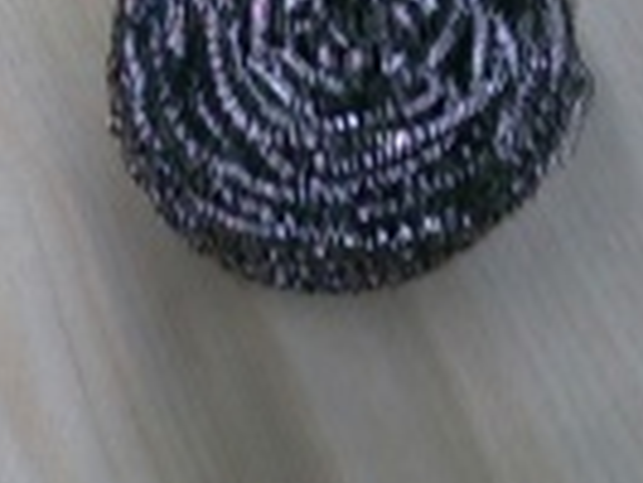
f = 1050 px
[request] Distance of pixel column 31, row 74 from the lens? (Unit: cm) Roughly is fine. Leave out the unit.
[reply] 16
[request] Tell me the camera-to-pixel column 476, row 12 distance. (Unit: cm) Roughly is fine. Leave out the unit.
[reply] 12
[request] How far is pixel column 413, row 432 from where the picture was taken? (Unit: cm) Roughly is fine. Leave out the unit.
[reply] 15
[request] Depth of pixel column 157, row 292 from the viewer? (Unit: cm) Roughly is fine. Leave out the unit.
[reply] 15
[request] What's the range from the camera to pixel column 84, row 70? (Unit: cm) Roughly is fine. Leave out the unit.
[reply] 16
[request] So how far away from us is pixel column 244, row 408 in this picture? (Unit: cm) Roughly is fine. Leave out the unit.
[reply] 15
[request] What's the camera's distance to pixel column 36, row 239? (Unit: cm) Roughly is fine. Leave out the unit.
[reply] 15
